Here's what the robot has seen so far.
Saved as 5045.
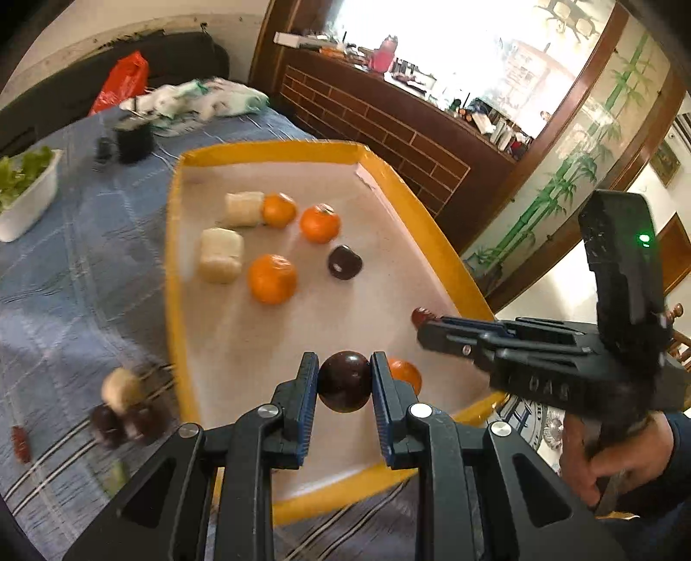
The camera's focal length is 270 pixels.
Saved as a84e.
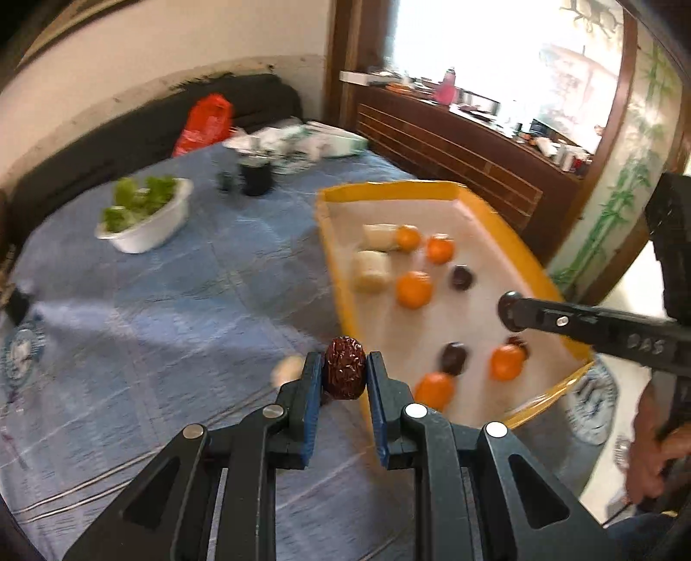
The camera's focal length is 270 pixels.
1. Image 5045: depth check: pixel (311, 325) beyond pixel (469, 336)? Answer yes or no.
yes
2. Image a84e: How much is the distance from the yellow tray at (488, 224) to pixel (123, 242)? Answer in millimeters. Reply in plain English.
Approximately 497 mm.
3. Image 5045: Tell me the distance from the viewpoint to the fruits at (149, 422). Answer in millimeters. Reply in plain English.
112 mm from the camera.
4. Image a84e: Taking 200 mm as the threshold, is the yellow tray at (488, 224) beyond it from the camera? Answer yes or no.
yes
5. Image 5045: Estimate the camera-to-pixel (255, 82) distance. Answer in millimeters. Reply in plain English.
That's 1116 mm.
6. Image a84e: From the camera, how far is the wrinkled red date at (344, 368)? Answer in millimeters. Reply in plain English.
The depth is 111 mm.
